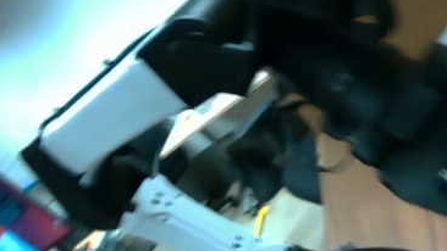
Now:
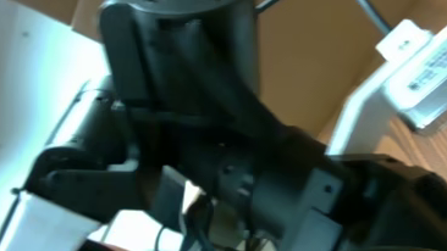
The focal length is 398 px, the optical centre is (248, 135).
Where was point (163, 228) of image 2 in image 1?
hidden
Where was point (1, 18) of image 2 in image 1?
out of view
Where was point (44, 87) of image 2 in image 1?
out of view
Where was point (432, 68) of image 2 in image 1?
moved
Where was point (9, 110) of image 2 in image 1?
out of view
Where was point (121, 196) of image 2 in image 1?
moved
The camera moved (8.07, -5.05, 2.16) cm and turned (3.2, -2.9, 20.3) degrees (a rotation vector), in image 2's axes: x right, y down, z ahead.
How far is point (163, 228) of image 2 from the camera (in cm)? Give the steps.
Same point in image 1: hidden, so can't triangulate
Depth by eye ≈ 292.4 cm
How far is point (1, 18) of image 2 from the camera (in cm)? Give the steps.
Same point in image 1: out of view, so can't triangulate
Depth by eye ≈ 211.4 cm
